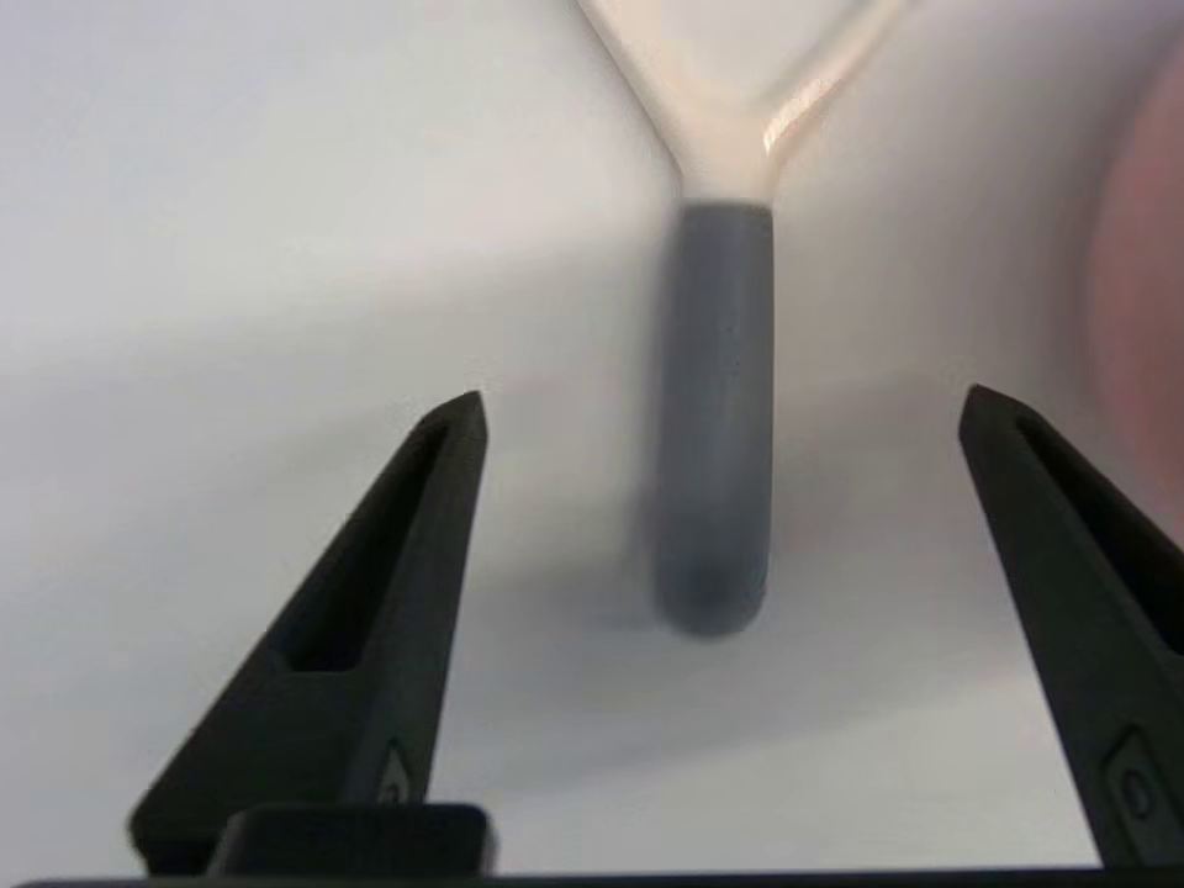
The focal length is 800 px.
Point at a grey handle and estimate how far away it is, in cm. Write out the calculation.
Pixel: (713, 472)
Endpoints: (709, 634), (721, 205)
Apparent size = sqrt((721 - 709)^2 + (634 - 205)^2) = 429 px
Physical size ≈ 9.1 cm
Distance from the camera = focal length * physical size / apparent size = 800 * 9.1 / 429 = 17.0 cm
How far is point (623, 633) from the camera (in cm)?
17.8
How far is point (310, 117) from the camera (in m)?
0.152
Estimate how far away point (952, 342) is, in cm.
17.5
